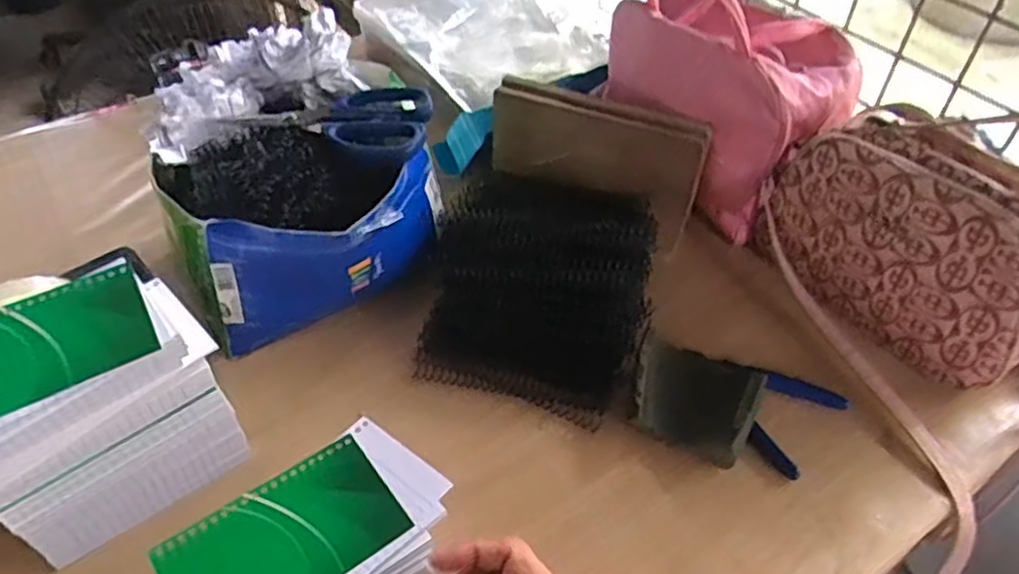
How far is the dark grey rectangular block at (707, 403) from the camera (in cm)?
50.5
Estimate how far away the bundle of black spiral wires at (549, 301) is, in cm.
52.9
